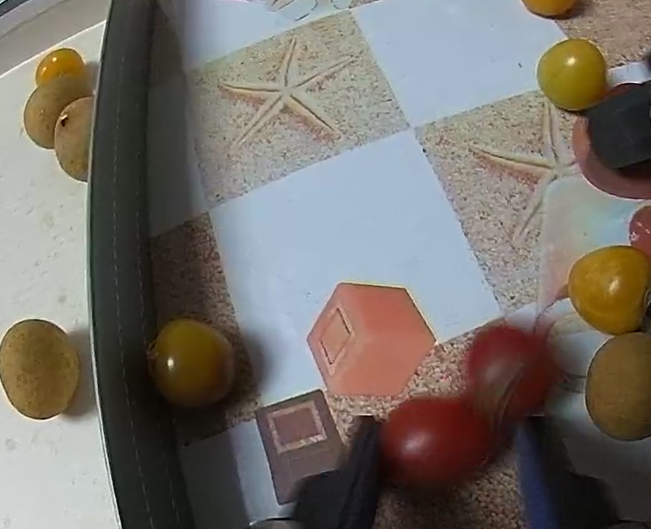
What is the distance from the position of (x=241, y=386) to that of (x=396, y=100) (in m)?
0.098

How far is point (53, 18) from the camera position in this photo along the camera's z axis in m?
0.207

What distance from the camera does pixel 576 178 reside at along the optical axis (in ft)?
0.464

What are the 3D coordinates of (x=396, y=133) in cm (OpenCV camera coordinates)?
(2.0, -4.0, 15.9)

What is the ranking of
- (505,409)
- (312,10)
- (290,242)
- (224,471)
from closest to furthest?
(505,409), (224,471), (290,242), (312,10)

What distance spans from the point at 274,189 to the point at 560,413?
10.2 centimetres

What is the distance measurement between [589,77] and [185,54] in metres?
0.145

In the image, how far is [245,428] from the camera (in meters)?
0.135

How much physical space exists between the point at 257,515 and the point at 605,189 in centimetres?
13.1

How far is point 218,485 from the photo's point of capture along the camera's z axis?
0.429 ft

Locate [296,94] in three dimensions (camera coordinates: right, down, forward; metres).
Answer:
(-0.011, -0.056, 0.173)

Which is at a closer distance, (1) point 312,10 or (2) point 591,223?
(2) point 591,223

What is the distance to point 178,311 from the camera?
0.152 m

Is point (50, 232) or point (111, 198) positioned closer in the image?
point (111, 198)

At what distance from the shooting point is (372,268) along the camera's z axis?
0.144 m

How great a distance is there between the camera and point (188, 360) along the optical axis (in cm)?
12.5

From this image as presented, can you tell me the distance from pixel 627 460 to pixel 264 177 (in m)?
0.129

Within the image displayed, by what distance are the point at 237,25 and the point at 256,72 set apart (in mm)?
30

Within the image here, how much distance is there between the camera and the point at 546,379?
4.39 inches

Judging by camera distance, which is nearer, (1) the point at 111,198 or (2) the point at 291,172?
(1) the point at 111,198

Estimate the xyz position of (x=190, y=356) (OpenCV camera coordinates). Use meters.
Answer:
(-0.033, 0.021, 0.125)

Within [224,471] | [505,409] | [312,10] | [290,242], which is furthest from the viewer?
[312,10]

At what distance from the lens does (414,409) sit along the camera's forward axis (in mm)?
111
